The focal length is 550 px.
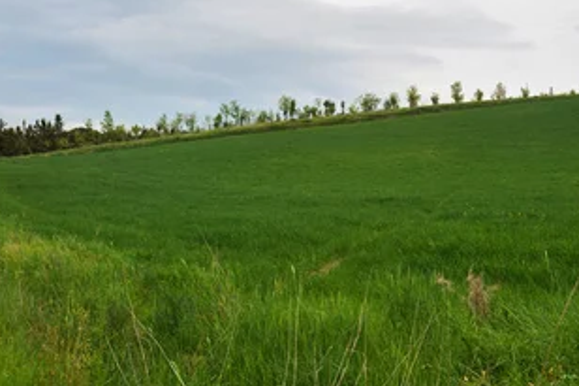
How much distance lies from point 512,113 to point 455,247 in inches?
2622

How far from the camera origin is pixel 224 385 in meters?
5.85

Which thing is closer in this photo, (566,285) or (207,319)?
(207,319)

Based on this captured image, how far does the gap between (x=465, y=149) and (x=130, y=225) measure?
3557 cm

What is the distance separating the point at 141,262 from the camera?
52.0ft

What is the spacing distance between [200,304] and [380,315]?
9.36 ft

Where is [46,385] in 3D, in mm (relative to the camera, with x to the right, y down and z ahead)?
(-2557, 2044, 6477)

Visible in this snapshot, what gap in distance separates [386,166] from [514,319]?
3932 centimetres

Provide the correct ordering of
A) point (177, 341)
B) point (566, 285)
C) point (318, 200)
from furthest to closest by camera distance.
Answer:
point (318, 200), point (566, 285), point (177, 341)

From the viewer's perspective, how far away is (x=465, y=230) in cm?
1563

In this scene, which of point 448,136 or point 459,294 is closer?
point 459,294

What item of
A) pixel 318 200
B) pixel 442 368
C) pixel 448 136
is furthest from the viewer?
pixel 448 136

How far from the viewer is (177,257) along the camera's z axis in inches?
648

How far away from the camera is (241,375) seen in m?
5.92

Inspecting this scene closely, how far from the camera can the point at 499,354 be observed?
5700 millimetres

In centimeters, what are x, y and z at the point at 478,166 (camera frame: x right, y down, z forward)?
(1471, -203, 4096)

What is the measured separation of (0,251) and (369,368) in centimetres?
1306

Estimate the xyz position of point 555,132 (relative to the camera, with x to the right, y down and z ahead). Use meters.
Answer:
(28.51, -6.41, 55.19)

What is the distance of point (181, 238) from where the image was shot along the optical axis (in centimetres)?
2044

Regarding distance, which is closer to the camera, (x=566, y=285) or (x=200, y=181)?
(x=566, y=285)

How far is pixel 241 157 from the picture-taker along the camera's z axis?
193ft

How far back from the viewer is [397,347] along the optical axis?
5.90 m

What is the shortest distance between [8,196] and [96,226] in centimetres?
1911
